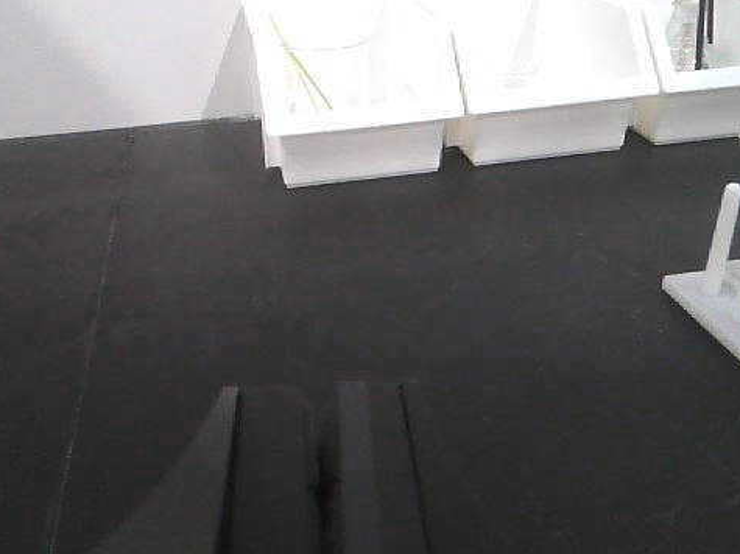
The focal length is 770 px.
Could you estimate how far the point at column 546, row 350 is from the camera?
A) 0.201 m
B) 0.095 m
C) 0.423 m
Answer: C
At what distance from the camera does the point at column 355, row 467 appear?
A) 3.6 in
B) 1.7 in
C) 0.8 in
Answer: A
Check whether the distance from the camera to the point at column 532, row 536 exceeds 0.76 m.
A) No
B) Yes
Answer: A
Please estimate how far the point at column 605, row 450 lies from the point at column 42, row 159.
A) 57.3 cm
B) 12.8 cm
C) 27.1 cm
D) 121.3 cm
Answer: A
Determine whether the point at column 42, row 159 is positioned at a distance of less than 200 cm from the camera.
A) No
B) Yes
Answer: B
